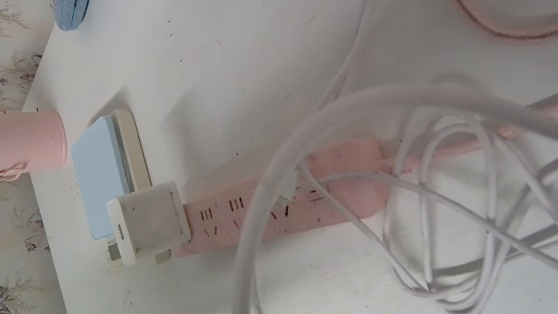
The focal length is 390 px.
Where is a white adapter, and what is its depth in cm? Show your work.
Location: (145, 212)
Endpoints: (138, 190), (159, 253)
Size in the image = √((159 - 138)² + (253 - 190)²) = 66 px
True size ≈ 5.3 cm
Distance from the camera = focal length × true size / size in the image = 390 × 5.3 / 66 = 31.3 cm
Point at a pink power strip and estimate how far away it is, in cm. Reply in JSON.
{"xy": [214, 215], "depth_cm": 32.6}
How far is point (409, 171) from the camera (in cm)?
23.1
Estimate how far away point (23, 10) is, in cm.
60.2
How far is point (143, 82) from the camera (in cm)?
43.4
